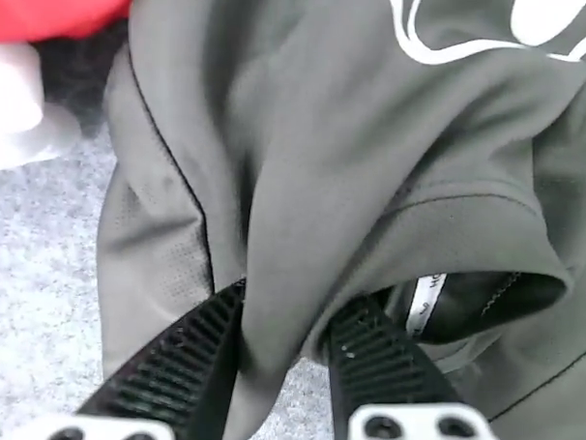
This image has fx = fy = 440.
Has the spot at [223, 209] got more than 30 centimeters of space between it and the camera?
no
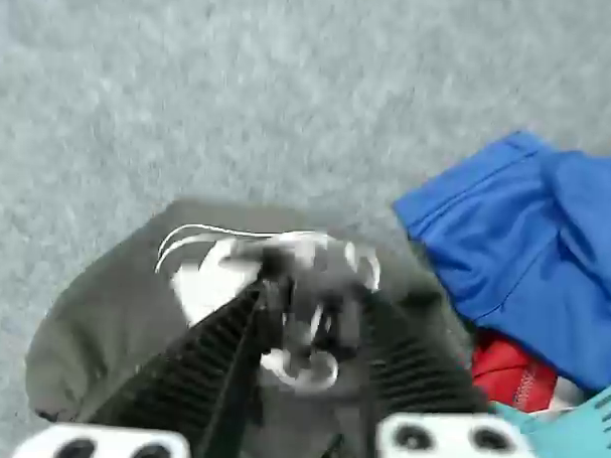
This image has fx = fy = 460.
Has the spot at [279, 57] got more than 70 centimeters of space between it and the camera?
no
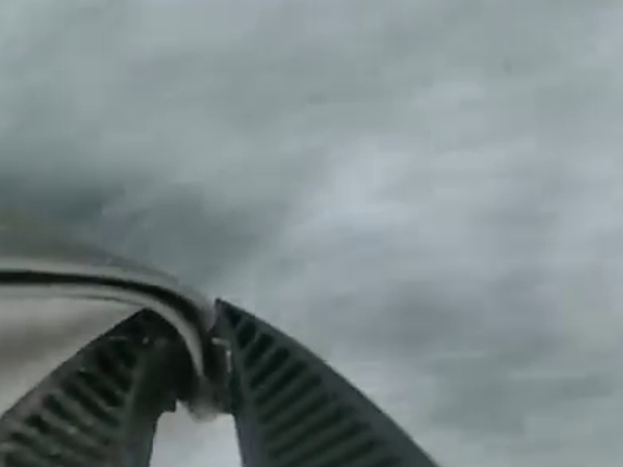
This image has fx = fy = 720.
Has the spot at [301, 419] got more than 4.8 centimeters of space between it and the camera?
yes
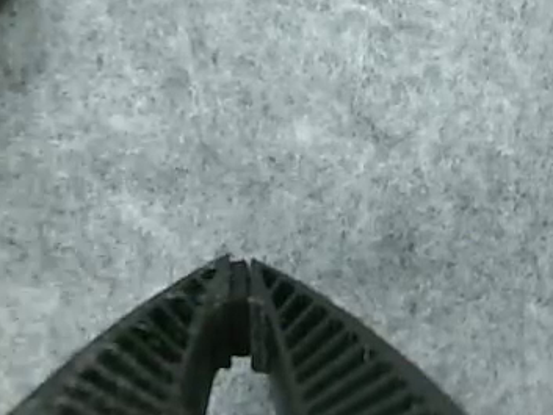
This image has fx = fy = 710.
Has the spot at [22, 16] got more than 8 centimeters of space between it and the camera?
yes
